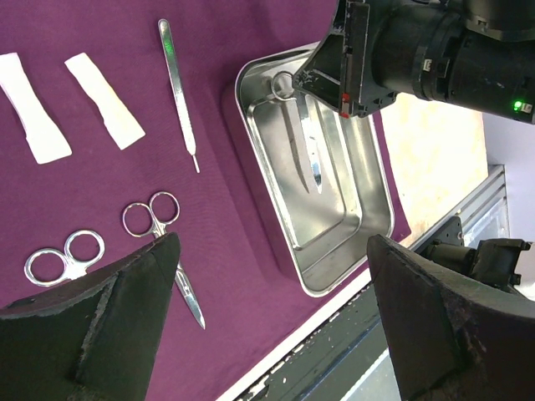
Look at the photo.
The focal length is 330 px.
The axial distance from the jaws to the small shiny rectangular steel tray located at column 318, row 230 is 14.5 cm.
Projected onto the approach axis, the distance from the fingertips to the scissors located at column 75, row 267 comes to 3.7 cm.
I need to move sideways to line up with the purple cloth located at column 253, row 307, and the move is 2.1 cm left.
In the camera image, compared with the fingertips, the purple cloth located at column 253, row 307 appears lower.
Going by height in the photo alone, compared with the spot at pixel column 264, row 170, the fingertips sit lower.
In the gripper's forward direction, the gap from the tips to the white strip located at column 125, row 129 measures 12.7 cm.
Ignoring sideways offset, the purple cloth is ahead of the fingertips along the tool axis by 5.6 cm.
